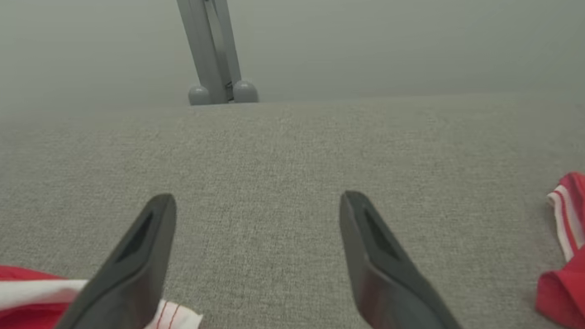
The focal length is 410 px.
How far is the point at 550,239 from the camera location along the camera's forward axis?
0.224 meters

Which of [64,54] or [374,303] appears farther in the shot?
[64,54]

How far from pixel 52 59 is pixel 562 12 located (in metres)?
0.775

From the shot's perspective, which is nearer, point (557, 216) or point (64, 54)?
point (557, 216)

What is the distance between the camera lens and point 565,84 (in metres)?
0.614

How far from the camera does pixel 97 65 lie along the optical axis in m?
0.679

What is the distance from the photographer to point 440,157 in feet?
0.939

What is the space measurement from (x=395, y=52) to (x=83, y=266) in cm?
52.3

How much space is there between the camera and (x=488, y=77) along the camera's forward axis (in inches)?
24.47

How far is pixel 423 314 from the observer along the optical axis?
0.073 m

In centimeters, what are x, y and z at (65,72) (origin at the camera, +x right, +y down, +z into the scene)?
(-40.6, -16.6, 69.5)

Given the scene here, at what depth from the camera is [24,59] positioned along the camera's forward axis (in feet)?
2.258

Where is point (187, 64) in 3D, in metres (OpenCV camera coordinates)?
(-0.173, -0.166, 0.660)

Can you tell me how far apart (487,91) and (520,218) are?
17.80 inches

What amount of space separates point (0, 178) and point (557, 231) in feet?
1.259

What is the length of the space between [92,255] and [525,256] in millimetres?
236

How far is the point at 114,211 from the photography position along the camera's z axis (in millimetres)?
263

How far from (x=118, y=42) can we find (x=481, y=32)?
0.544m

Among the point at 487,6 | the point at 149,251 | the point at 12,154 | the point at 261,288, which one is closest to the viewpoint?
the point at 149,251

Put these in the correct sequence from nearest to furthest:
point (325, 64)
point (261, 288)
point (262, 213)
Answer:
point (261, 288) < point (262, 213) < point (325, 64)

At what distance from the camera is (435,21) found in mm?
579

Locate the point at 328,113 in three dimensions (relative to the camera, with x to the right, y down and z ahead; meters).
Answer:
(0.030, -0.045, 0.361)

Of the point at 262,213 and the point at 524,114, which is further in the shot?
the point at 524,114
